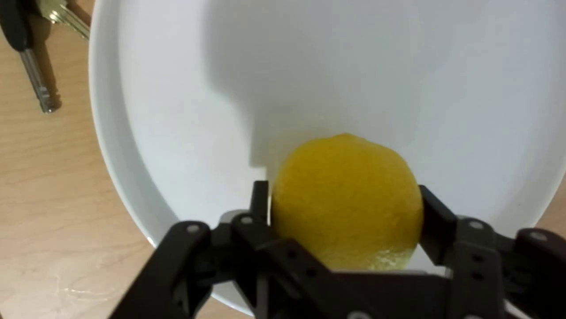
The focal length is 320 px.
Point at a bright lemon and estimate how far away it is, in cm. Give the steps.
Position in the image: (347, 208)
Edges: (271, 200), (422, 204)
Span in pixels = sqrt((422 - 271)^2 + (204 - 200)^2) = 151 px
True span ≈ 6.5 cm
Depth = focal length * true span / span in pixels = 320 * 6.5 / 151 = 13.8 cm
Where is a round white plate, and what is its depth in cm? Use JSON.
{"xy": [164, 106], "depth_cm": 16.3}
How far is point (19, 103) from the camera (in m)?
0.15
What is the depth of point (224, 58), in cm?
16.5
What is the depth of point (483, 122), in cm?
19.5
